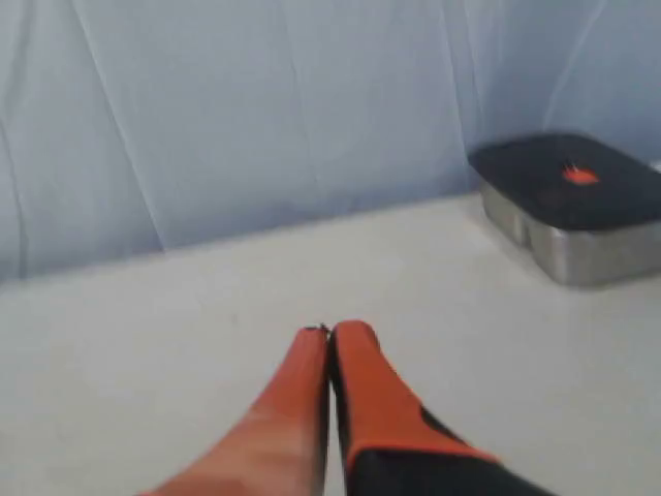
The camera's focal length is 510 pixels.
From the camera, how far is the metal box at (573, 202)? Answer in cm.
51.0
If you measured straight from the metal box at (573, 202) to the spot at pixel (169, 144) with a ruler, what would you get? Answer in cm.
51.3
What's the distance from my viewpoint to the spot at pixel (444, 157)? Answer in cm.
74.0
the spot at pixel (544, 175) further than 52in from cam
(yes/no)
No
